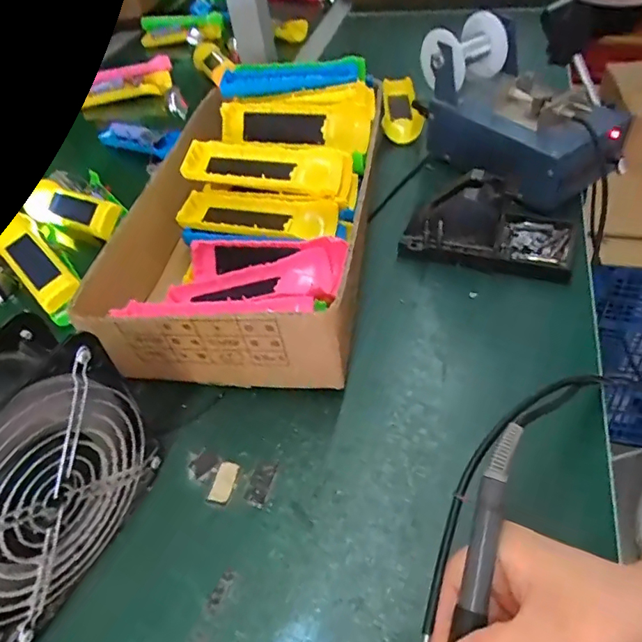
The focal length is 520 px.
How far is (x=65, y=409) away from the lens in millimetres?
290

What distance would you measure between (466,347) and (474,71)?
351 millimetres

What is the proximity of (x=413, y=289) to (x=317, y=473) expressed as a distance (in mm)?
201

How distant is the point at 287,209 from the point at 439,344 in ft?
0.641

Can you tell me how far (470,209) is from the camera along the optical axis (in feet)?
1.555

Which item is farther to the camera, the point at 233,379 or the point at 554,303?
the point at 554,303

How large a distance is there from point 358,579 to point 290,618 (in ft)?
0.156

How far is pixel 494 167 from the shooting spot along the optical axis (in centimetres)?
54.8

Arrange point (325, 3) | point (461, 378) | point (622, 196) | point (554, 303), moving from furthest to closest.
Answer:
point (325, 3)
point (622, 196)
point (554, 303)
point (461, 378)

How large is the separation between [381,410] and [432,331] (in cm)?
9.3

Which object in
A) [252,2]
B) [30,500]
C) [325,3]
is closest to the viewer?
[30,500]

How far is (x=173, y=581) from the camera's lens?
0.337m

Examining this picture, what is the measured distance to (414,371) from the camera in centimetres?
43.1

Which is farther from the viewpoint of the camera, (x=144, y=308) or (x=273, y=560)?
(x=144, y=308)

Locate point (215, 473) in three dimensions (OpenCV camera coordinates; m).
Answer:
(-0.078, 0.113, 0.386)

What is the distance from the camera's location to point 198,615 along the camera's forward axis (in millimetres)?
323

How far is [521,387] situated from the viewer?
0.420 meters

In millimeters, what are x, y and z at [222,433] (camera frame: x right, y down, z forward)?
(-77, 88, 409)

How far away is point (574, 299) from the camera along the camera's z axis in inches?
19.08

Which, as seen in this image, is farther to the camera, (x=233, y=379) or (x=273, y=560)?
(x=233, y=379)

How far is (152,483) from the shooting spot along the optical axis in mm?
385

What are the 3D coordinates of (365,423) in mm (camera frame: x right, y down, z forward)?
(34, 78, 401)

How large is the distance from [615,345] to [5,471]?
96.8 centimetres
